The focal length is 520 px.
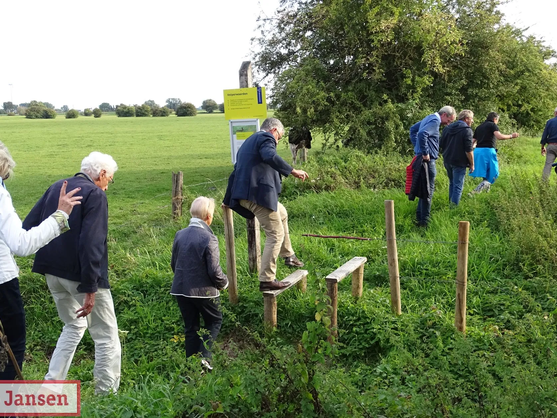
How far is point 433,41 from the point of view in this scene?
1410 cm

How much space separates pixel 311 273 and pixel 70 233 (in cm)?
323

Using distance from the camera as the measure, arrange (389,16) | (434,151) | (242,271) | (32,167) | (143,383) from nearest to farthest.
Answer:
1. (143,383)
2. (242,271)
3. (434,151)
4. (389,16)
5. (32,167)

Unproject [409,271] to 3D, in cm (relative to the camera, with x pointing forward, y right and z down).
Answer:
(661, 166, 79)

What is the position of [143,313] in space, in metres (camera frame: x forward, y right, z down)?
(6.27, -1.61, 1.25)

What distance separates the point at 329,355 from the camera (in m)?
3.17

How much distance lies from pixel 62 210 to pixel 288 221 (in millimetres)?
5994

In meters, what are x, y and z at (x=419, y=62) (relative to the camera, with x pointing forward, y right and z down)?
(14.56, 3.92, -4.07)

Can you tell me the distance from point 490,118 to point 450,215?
103 inches

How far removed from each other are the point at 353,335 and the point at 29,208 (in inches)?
487

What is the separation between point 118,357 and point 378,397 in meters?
2.48

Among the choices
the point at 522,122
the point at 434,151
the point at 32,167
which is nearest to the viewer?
the point at 434,151

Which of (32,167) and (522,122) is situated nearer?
(522,122)

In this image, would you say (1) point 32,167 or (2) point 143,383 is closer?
(2) point 143,383

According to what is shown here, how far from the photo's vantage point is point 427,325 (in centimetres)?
528

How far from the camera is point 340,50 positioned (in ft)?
50.0

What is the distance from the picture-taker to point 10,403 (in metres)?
3.87

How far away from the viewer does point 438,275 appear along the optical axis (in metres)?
6.47

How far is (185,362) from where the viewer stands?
173 inches

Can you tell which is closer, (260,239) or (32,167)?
(260,239)

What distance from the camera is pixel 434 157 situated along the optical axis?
26.7ft

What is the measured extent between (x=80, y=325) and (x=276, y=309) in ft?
7.02

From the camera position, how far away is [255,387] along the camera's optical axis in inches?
121
